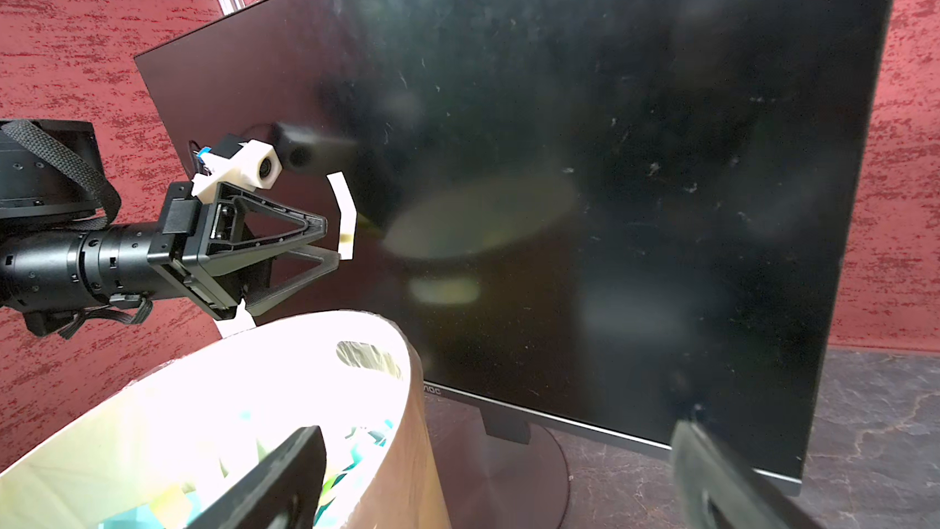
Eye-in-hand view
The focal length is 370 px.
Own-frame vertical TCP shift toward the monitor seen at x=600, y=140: up
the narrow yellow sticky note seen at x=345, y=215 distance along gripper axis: 253 millimeters
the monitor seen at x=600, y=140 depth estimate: 225 millimeters
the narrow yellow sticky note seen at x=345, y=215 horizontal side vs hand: left
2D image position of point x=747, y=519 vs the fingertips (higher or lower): lower
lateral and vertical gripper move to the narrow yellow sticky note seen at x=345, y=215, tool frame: left by 140 millimeters, down by 50 millimeters
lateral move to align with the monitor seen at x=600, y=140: right by 63 millimeters
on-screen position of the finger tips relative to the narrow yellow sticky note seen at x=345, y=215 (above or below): below
